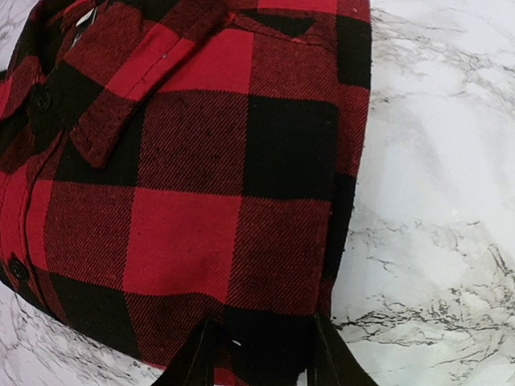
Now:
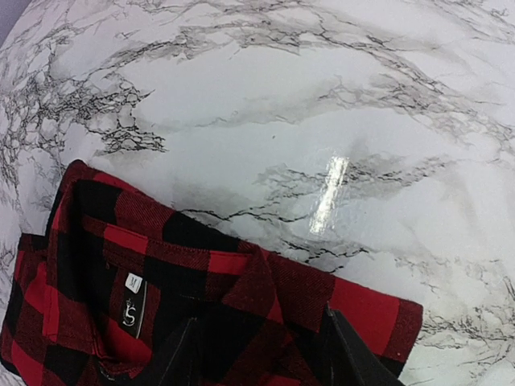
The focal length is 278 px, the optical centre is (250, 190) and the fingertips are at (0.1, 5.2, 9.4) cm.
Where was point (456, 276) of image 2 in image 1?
[419, 246]
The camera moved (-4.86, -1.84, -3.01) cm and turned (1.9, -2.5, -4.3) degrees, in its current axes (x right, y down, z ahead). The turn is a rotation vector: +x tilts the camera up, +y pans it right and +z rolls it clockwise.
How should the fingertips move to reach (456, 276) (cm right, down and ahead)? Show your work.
Match in image 1: (419, 246)
Lens distortion: too large to triangulate
Estimated depth: about 13.2 cm
Right of the camera: about 12.6 cm
Down from the camera: about 5.2 cm
From the fingertips = (right, down, depth) - fingertips = (12.6, 5.2, 13.2) - (0.1, 5.2, 9.4) = (12.5, 0.0, 3.8) cm
If I closed now, would that point be between the fingertips? no
